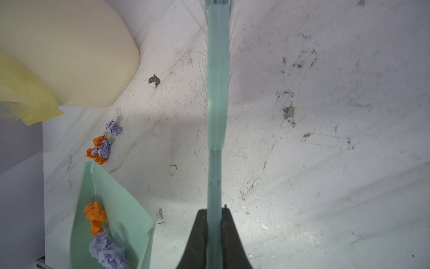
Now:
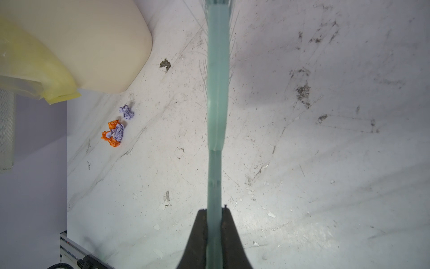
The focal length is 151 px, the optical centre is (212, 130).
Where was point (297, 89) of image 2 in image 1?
[284, 109]
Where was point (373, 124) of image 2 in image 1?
[349, 142]
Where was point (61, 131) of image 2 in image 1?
[35, 147]
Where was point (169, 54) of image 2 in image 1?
[158, 70]
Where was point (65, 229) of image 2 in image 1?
[42, 255]
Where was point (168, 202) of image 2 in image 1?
[162, 219]
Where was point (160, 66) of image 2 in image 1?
[149, 81]
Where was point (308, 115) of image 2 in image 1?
[294, 133]
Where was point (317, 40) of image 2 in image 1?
[299, 65]
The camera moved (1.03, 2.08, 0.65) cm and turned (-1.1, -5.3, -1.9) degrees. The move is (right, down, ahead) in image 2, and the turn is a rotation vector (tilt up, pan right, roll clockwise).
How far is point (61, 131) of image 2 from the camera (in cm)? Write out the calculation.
In image 1: (35, 147)
Lens distortion: small
Corrected for the turn = (35, 147) rotated by (1.1, 5.3, 1.9) degrees = (65, 138)
Disparity in y = 138 - 131 = 7 px, too small to triangulate
Depth: about 57.1 cm
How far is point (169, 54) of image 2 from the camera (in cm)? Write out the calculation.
In image 1: (158, 70)
Lens distortion: small, but non-square pixels can throw off triangulation
Depth: about 30.3 cm
